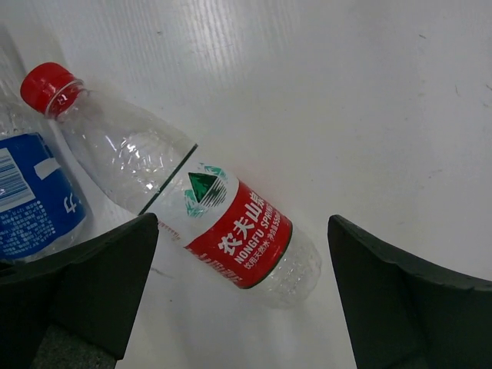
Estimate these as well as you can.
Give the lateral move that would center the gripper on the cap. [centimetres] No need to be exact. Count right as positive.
-12

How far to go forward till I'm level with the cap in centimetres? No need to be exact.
8

